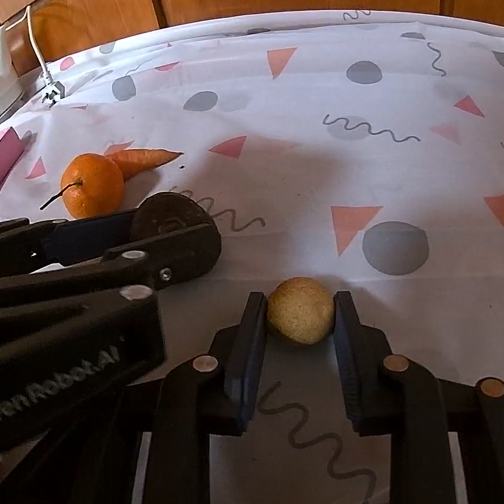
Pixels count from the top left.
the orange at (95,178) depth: 15.4 cm
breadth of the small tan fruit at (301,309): 2.3 cm
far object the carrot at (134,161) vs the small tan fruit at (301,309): the carrot
